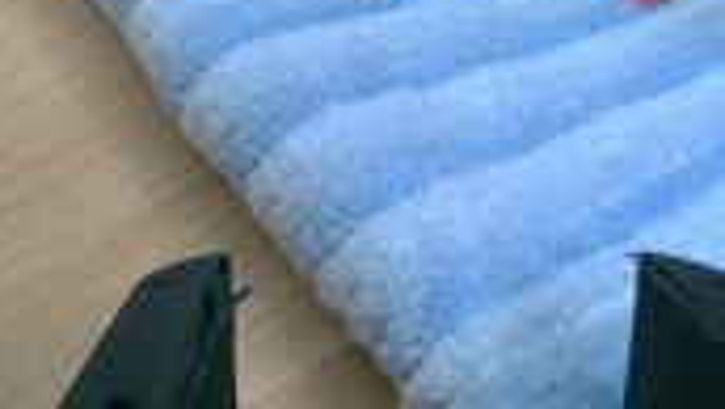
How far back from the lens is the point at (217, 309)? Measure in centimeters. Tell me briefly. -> Estimated at 9.1 cm.
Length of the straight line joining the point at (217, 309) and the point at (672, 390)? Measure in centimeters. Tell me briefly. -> Roughly 4.5 cm in a straight line.
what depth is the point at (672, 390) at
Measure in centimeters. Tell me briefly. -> It's about 8.8 cm away.
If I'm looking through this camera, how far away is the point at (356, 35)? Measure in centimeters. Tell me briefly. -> 14.5 cm or so.
